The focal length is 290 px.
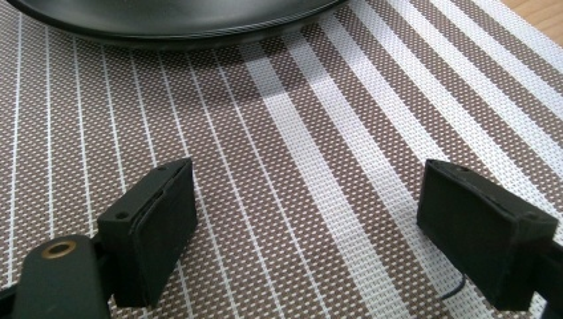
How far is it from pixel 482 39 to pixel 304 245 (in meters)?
0.14

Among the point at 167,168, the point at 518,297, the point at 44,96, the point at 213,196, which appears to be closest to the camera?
the point at 518,297

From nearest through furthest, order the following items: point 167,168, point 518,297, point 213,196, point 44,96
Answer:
point 518,297 → point 167,168 → point 213,196 → point 44,96

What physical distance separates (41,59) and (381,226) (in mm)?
173

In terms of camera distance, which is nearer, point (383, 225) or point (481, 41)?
point (383, 225)

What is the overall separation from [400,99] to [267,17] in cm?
7.5

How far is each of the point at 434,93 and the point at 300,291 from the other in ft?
0.34

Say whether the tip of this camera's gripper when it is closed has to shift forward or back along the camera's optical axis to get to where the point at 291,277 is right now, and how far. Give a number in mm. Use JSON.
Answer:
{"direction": "back", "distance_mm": 21}

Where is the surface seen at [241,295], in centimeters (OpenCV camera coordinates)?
(-1.2, 4.3, 9.0)

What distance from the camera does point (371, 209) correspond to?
0.338 ft

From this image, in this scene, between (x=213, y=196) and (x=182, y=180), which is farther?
(x=213, y=196)

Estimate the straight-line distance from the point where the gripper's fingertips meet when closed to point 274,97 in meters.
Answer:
0.04

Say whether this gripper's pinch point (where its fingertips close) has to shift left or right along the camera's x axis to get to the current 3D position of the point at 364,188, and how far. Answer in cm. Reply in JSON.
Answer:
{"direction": "right", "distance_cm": 2.1}

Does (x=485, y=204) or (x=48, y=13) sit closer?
(x=485, y=204)

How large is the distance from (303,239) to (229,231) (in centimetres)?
2.6

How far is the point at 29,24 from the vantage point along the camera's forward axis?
0.502 feet

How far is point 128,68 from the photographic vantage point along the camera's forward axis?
0.14 m

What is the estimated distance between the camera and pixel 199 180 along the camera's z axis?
0.11 m

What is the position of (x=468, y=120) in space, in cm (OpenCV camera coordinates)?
(8.0, -1.7, 12.2)

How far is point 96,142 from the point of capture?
0.383 feet

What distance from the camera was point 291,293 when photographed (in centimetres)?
9.0

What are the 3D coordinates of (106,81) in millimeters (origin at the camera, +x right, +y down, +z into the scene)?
(-81, -36, 133)

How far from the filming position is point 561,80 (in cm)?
13.3

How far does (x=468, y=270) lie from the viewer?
0.233 ft

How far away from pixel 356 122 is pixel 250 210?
57 mm

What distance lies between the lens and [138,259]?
2.38 inches

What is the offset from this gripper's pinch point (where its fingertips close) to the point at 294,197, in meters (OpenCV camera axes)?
(-0.005, 0.006, -0.008)
